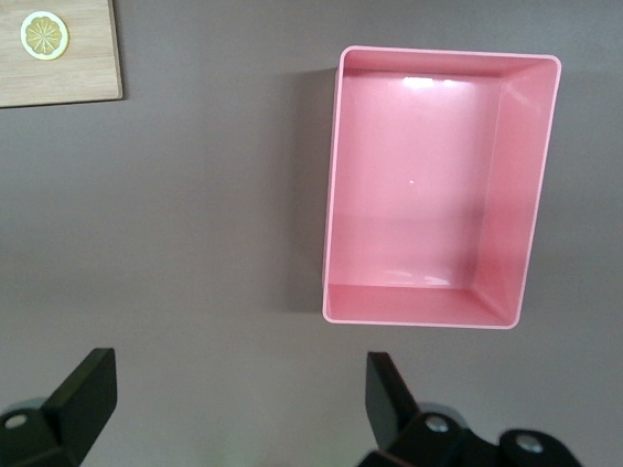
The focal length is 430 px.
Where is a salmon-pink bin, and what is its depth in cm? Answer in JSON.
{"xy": [440, 140], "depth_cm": 57.3}
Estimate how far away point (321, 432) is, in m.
0.663
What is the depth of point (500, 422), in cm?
65.7
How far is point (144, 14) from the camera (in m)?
0.546
